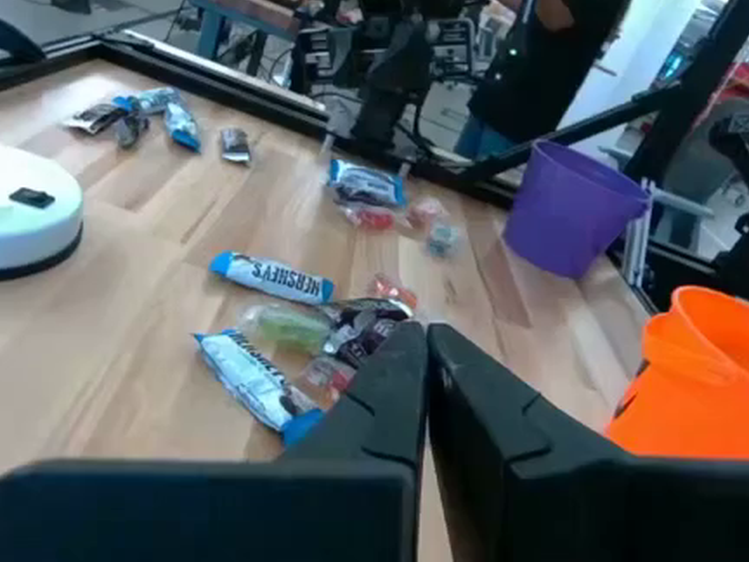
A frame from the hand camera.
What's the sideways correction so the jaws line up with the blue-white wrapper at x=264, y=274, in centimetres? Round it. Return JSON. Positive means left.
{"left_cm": 10}
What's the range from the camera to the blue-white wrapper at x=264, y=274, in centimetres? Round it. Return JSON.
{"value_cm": 41}
